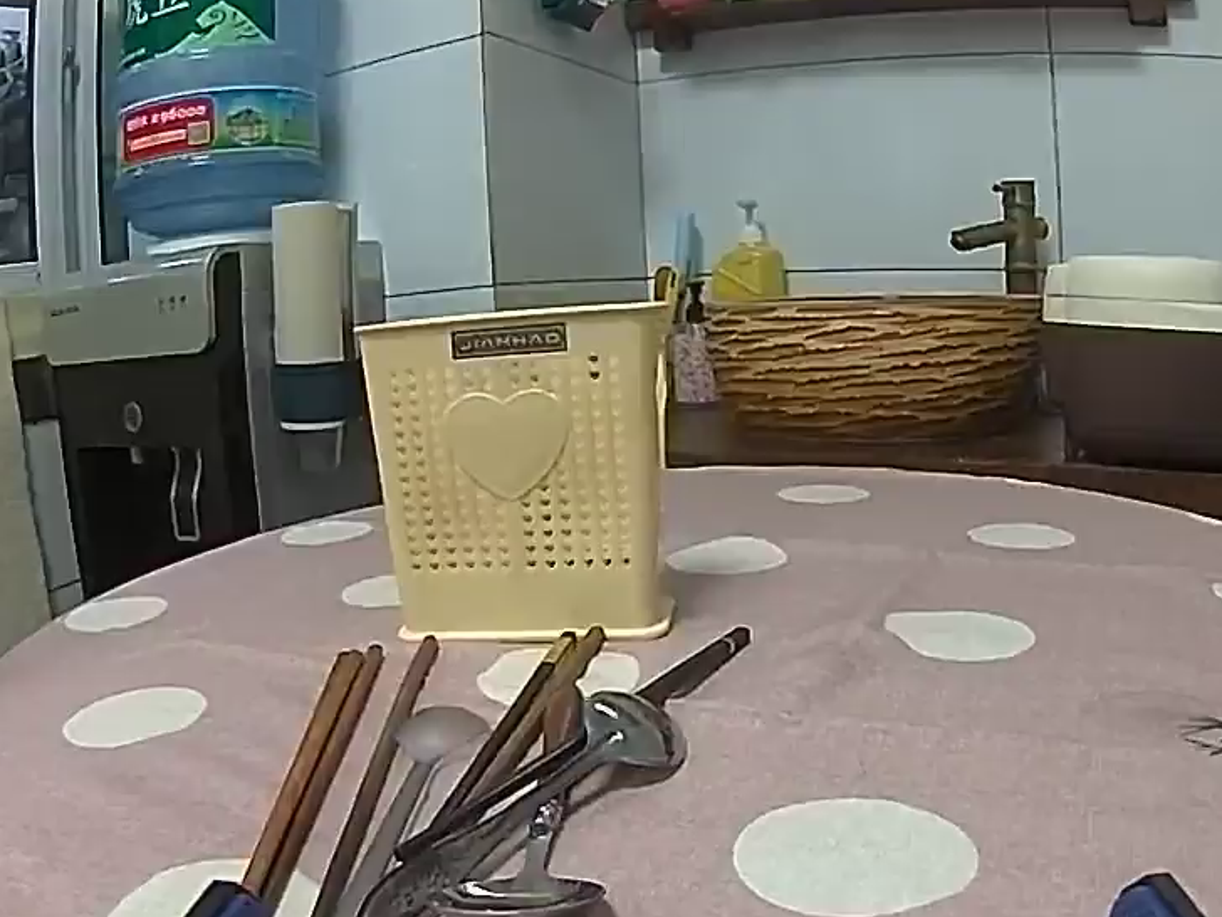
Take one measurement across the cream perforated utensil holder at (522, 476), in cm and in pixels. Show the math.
Physical span ~ 13.1 cm
Edge pixels: (382, 474), (662, 469)
Span in pixels = sqrt((662 - 382)**2 + (474 - 469)**2) = 280 px
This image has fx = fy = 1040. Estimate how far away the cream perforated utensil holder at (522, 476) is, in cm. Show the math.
Depth = focal length * physical span / span in pixels = 1040 * 13.1 / 280 = 48.7 cm
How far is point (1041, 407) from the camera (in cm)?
116.3
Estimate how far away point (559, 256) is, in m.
1.23
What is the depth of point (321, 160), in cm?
108.3
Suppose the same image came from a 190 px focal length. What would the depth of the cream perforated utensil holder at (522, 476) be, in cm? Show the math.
Depth = focal length * physical span / span in pixels = 190 * 13.1 / 280 = 8.9 cm
